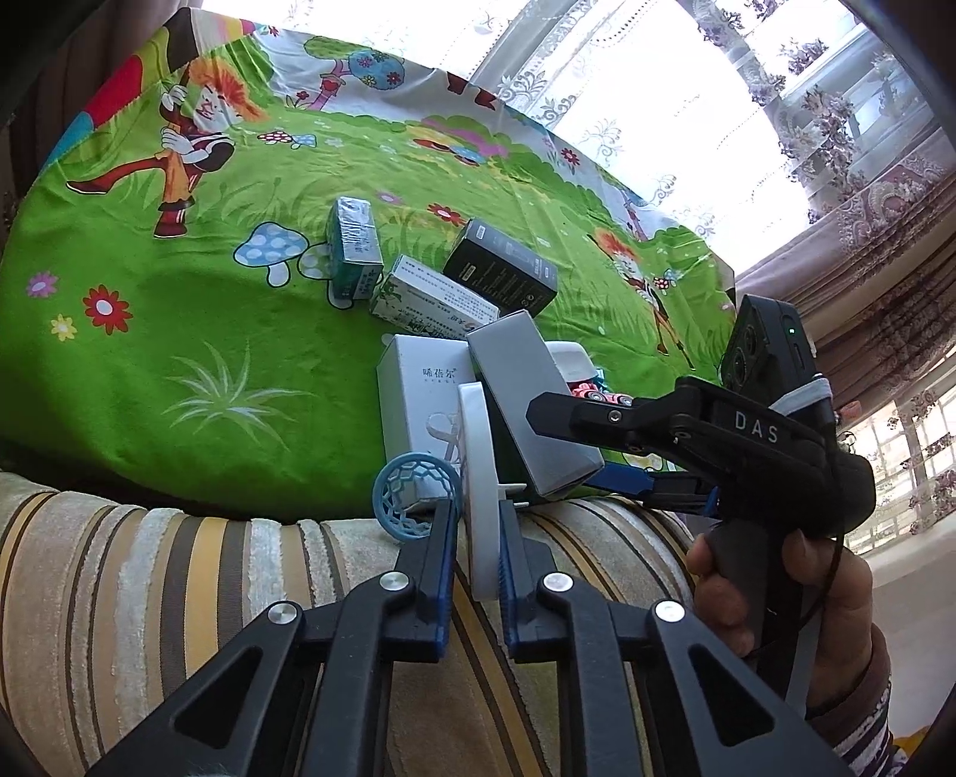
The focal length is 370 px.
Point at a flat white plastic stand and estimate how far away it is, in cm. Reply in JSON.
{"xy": [478, 479], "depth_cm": 9.7}
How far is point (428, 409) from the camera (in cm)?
16.9
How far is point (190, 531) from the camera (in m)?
0.10
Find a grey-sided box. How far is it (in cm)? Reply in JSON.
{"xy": [510, 370], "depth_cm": 17.6}
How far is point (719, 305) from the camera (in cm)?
49.6
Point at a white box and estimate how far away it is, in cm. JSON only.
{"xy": [422, 395], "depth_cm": 17.1}
